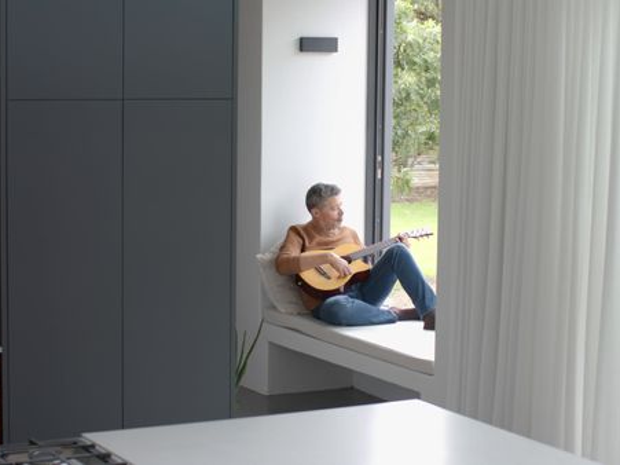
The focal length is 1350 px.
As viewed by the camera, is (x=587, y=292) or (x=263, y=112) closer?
(x=587, y=292)

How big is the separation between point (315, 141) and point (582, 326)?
2554 millimetres

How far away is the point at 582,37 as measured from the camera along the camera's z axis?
14.7ft

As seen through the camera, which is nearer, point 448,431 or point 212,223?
point 448,431

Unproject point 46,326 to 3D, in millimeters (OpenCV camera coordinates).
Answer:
(-840, 300, 4302)

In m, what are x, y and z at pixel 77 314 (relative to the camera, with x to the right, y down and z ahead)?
(-0.75, 0.26, 4.35)

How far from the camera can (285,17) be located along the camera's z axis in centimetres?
664

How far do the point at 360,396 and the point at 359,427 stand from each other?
161 inches

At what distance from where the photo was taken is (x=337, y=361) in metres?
6.23

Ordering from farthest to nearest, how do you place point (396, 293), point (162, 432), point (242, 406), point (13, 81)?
point (396, 293), point (242, 406), point (13, 81), point (162, 432)

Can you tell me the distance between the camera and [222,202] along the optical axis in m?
4.55

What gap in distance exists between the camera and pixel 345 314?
248 inches

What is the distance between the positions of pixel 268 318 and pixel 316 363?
374 mm

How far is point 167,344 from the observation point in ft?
14.8

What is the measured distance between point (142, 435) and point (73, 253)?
1819mm

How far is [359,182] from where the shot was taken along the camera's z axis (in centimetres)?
691

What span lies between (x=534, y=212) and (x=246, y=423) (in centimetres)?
220

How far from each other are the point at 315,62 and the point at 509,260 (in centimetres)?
228

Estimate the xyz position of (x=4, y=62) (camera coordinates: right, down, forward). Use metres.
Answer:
(-0.94, -0.52, 4.14)

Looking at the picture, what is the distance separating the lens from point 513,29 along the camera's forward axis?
473 centimetres

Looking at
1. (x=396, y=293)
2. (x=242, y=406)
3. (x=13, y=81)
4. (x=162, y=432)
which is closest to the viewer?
(x=162, y=432)

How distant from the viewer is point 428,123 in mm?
7192

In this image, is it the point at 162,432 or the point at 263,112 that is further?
the point at 263,112
